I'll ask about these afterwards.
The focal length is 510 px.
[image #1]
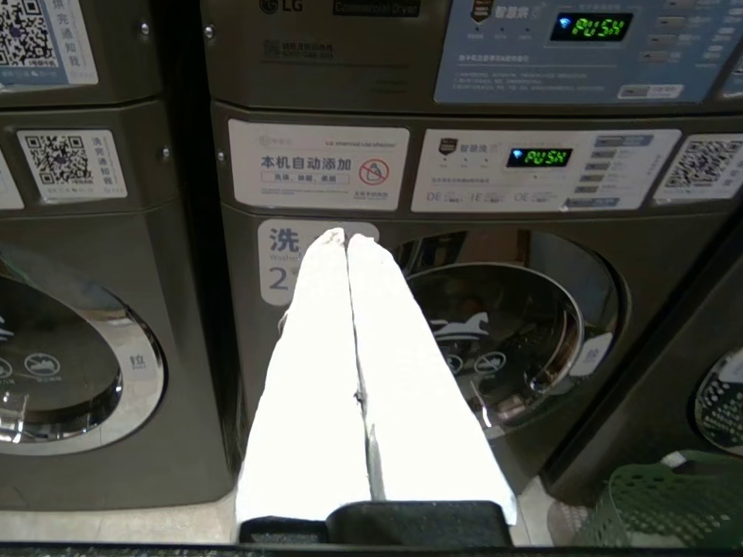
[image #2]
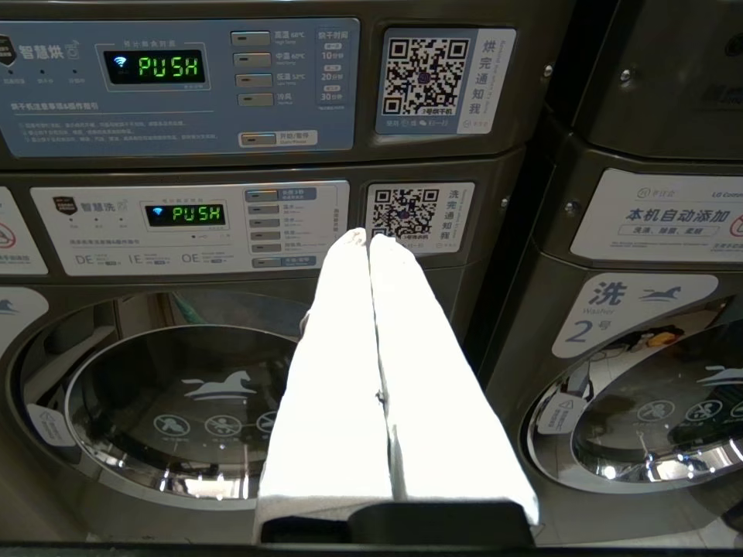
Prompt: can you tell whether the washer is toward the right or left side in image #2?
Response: left

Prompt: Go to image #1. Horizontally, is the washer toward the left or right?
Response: left

